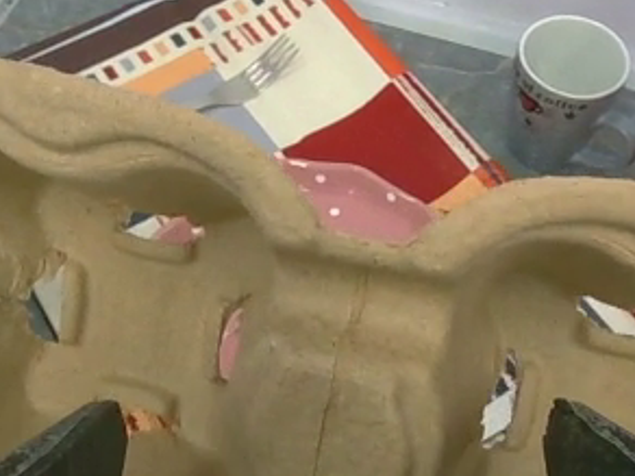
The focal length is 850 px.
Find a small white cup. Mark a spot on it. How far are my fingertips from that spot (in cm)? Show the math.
Where the fingertips would meet: at (333, 420), depth: about 14.9 cm
Small white cup: at (573, 59), depth: about 54.2 cm
Ahead = object depth - fingertip depth = 54.2 - 14.9 = 39.3 cm
Right of the fingertips: about 14.8 cm
Down from the fingertips: about -17.5 cm
Distance = sqrt(ahead^2 + right^2 + down^2) = sqrt(39.3^2 + 14.8^2 + (-17.5)^2) = 45.5 cm
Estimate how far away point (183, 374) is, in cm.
17.6
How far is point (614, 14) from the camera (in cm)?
62.0
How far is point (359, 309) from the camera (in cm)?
13.7
